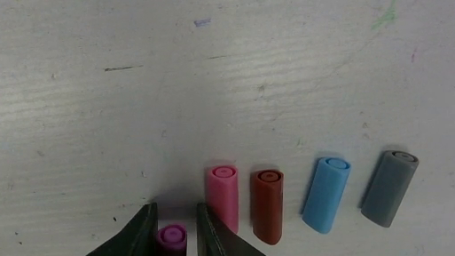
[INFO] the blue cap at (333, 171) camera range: 13.5 cm.
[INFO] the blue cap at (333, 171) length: 3.1 cm.
